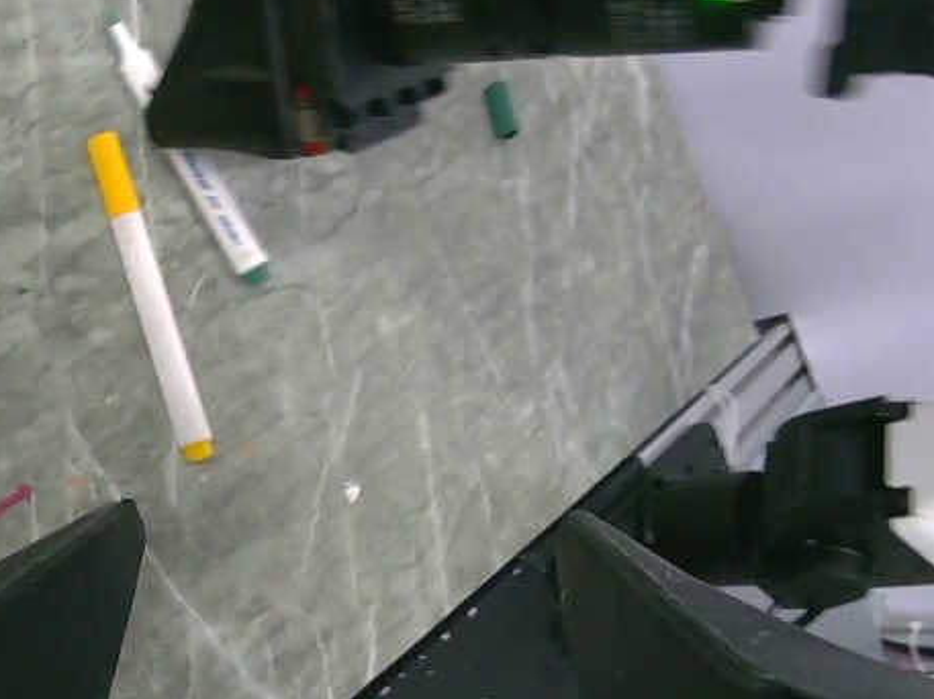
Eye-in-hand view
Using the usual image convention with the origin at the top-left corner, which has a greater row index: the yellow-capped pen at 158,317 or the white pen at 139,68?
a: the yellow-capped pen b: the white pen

a

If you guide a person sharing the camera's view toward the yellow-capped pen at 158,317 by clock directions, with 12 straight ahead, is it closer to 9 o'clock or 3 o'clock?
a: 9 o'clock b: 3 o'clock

a

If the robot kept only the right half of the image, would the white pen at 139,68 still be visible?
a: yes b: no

b

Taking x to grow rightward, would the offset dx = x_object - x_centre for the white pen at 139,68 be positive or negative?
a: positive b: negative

b

